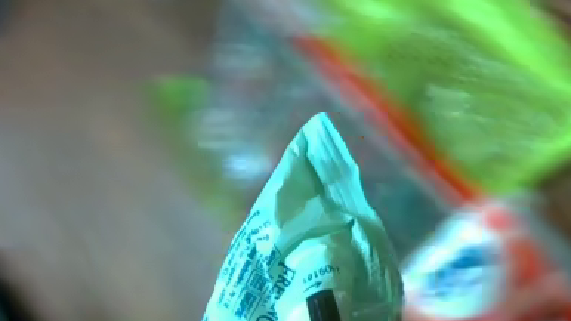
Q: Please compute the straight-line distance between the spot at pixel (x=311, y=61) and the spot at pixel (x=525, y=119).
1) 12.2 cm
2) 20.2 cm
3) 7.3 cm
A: 3
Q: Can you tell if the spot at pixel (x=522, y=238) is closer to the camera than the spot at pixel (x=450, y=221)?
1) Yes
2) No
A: 1
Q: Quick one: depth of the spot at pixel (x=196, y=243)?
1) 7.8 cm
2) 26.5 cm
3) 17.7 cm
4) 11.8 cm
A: 2
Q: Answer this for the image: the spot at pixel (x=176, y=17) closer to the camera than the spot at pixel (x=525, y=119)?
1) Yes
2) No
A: 2
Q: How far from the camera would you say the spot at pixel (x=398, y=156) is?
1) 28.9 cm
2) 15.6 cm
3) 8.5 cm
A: 2
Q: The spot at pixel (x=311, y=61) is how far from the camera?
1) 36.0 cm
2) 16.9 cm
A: 2
